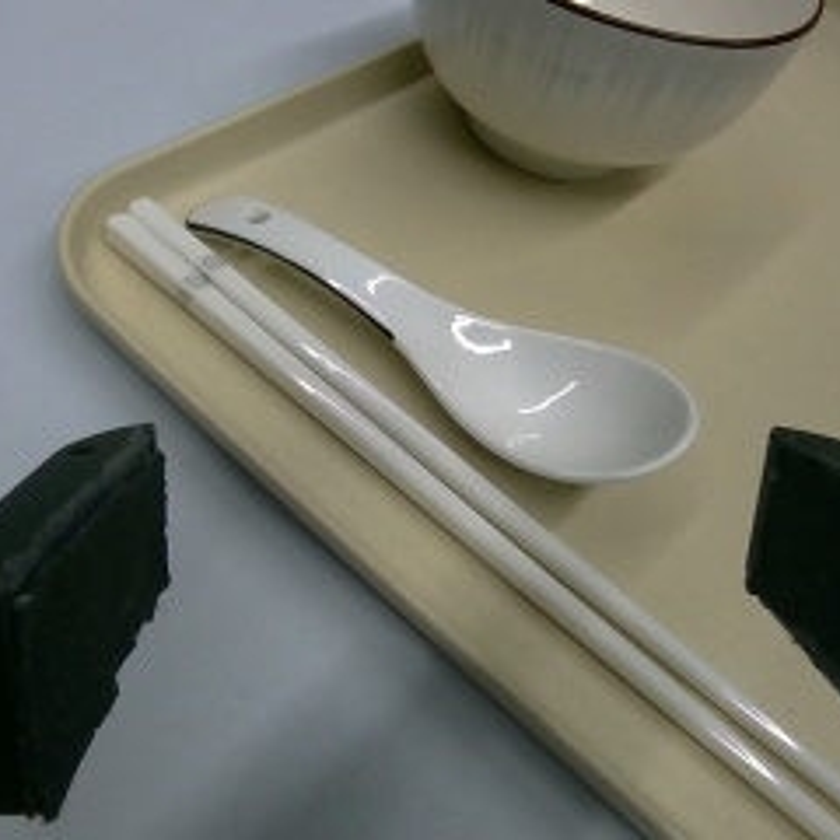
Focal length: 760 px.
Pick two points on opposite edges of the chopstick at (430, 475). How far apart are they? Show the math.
Physical size ≈ 20.1 cm
Opposite edges: (118, 214), (800, 784)
Size in pixels = √((800 − 118)² + (784 − 214)²) = 889 px
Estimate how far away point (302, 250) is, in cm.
19.2
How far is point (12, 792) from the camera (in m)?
0.066
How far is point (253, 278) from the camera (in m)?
0.199
